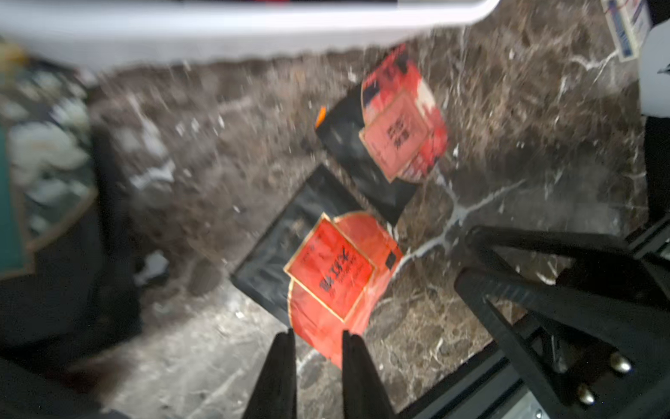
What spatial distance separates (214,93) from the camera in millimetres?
138

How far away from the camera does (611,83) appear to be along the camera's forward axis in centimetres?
36.7

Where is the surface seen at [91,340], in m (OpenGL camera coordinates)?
(-0.093, -0.046, -0.112)

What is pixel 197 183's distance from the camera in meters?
0.137

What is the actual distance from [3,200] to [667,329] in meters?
0.225

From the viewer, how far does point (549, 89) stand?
0.964 feet

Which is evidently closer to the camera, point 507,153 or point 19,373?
point 19,373

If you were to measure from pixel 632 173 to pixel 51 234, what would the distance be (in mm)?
603

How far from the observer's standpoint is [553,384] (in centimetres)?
13.0

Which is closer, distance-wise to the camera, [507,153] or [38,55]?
[38,55]

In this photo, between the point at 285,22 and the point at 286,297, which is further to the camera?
the point at 286,297

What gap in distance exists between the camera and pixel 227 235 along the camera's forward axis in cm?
14.6

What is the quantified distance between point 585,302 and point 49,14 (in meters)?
0.182

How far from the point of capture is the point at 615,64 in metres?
0.369

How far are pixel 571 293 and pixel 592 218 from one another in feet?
1.044

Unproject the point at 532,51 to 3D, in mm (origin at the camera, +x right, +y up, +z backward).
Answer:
(192, 144, -275)

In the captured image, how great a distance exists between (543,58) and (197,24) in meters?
0.339

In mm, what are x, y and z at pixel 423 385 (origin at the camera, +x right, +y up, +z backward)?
(64, -120, -225)

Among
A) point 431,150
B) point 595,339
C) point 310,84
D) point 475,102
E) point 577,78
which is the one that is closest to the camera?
point 595,339

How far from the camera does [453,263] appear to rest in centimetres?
23.4

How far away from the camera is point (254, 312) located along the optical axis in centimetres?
15.6

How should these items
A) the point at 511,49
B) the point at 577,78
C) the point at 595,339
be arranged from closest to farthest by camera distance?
the point at 595,339 → the point at 511,49 → the point at 577,78

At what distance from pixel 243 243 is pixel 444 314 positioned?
165 mm
